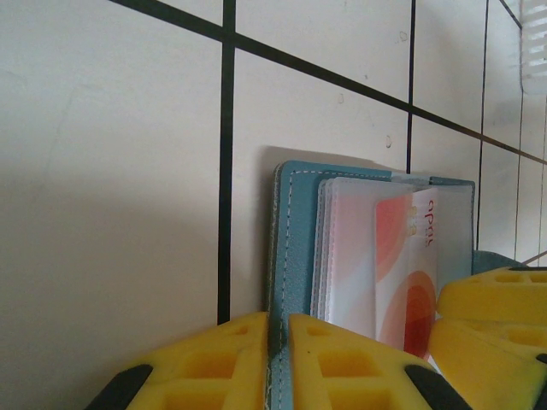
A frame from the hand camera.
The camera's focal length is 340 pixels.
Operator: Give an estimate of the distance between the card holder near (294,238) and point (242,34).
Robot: About 57 millimetres
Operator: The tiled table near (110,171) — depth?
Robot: About 69 millimetres
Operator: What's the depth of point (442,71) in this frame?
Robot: About 175 millimetres
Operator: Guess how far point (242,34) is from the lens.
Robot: About 89 millimetres
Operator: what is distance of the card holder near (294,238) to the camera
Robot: About 95 millimetres
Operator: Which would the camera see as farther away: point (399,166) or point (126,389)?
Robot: Point (399,166)
